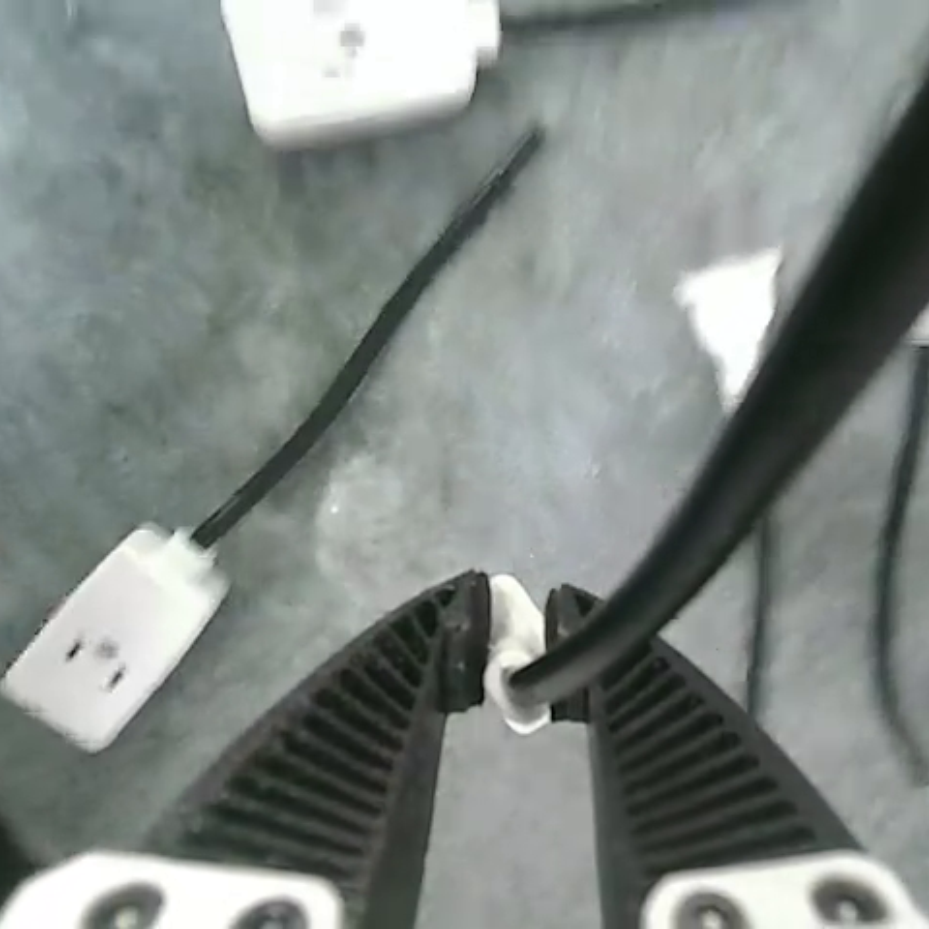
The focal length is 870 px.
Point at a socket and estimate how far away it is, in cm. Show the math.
Location: (359, 59)
Endpoints: (239, 73), (475, 73)
Apparent size = 475 - 239 = 236 px
Physical size ≈ 4.9 cm
Distance from the camera = focal length * physical size / apparent size = 870 * 4.9 / 236 = 18.1 cm
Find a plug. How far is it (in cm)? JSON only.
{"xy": [508, 635], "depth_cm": 12.8}
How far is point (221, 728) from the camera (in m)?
0.237
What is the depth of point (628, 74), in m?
0.208
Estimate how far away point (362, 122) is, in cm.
19.7
